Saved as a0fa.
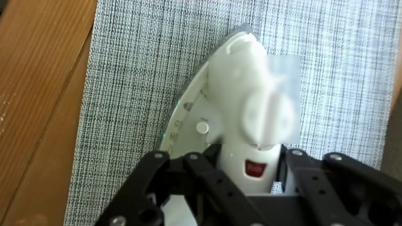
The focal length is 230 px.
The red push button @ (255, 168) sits 5.1 in from the camera.
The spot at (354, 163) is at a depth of 4.6 in.
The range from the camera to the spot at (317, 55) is 10.2 in.
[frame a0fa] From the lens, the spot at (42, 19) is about 8.7 in away.
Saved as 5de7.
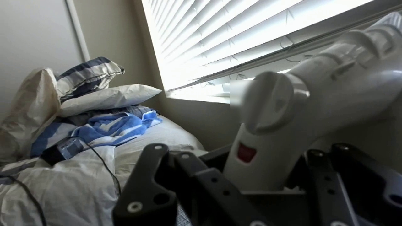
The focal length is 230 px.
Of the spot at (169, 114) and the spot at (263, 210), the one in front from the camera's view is the spot at (263, 210).
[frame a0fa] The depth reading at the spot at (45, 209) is 8.8 in.
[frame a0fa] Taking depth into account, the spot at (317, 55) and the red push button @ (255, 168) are 7.5 in apart.
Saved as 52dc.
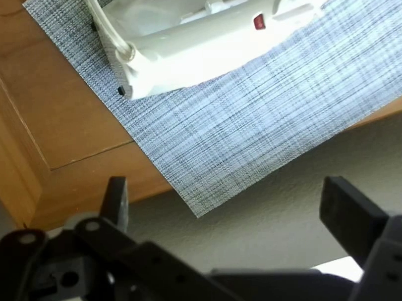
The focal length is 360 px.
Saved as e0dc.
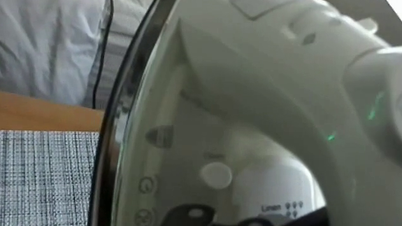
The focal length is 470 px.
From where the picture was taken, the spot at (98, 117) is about 18.8 in away.
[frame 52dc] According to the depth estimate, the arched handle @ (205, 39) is 10.9 in from the camera.
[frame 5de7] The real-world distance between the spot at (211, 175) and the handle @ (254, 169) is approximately 0.9 in.
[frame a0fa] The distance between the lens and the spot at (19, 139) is 8.6 in.
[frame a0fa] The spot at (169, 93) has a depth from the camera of 9.2 in.
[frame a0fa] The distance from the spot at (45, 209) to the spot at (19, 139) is 2.8 in.
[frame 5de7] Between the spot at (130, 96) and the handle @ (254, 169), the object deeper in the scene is the spot at (130, 96).
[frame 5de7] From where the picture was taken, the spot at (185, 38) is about 44.4 in away.
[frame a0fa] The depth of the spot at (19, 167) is 8.6 in.
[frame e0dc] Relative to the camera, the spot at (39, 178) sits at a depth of 15.6 in.
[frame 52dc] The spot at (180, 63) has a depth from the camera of 11.1 in.
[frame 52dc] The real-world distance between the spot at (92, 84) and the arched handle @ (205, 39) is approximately 6.9 in.
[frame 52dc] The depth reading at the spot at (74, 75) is 15.5 in.
